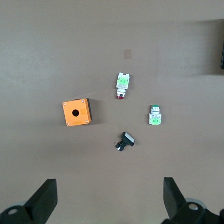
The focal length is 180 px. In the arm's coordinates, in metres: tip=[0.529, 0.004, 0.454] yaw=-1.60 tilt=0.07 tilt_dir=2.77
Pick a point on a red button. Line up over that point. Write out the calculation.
Red button: at (122, 84)
Spot straight below the gripper: (123, 110)
Gap right in the picture: about 0.000 m
Gap up in the picture: about 0.091 m
Picture right, in the arm's axes = (cos(yaw), sin(yaw)) = (cos(-1.60), sin(-1.60)) = (-0.029, -1.000)
Picture up, in the arm's axes = (-sin(yaw), cos(yaw)) = (1.000, -0.029)
Move = gap right * picture right + gap up * picture up = 0.000 * (-0.029, -1.000) + 0.091 * (1.000, -0.029) = (0.091, -0.003) m
Goal = tip + move = (0.529, 0.004) + (0.091, -0.003) = (0.620, 0.001) m
Length of the move = sqrt(0.091^2 + (-0.003)^2) = 0.091 m
Already lined up (within 0.02 m)? 0.091 >= 0.02, so no
